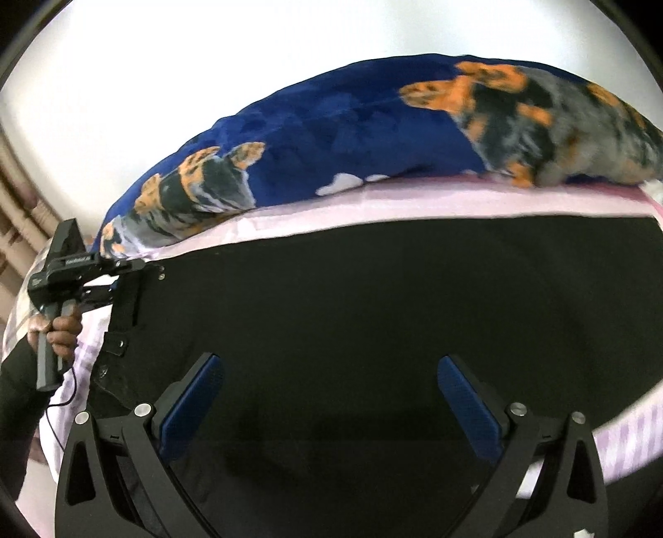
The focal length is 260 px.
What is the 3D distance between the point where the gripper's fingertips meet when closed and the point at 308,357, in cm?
4.4

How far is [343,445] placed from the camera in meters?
0.13

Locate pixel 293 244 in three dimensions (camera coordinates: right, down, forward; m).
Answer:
(-0.033, -0.034, 0.235)

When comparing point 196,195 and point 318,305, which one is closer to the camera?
point 318,305

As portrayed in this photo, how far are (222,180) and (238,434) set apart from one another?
0.24 meters

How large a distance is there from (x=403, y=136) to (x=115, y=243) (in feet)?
1.54

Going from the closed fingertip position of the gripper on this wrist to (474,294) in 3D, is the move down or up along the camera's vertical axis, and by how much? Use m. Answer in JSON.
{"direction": "up", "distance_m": 0.027}

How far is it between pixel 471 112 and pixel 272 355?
24.8 centimetres

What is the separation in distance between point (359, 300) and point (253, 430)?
4.66 inches

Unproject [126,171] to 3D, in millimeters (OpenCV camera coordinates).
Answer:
(-455, -245, 400)

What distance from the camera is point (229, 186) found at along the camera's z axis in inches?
9.57

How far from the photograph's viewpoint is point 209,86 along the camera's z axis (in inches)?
10.48

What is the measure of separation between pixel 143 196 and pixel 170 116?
163 millimetres

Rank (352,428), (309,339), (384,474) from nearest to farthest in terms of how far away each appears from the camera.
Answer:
(384,474) < (352,428) < (309,339)

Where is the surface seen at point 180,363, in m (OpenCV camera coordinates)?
(-0.132, 0.074, 0.190)

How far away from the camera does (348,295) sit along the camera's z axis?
187mm

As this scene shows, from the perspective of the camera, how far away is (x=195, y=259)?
0.883ft

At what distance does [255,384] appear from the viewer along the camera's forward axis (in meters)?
0.17

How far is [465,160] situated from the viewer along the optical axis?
19.3 centimetres

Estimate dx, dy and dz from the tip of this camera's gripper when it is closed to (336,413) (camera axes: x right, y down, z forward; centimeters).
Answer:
(0.3, 4.5, 1.3)

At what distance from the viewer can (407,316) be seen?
0.541ft

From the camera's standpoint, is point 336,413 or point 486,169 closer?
point 336,413

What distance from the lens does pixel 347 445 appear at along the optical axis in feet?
0.42

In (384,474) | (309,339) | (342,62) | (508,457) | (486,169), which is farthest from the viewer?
(342,62)

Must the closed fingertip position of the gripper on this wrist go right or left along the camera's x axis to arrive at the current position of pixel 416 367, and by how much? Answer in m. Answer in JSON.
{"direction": "right", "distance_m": 0.052}

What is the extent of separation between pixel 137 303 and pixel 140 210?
0.447 ft

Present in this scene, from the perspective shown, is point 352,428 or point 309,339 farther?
point 309,339
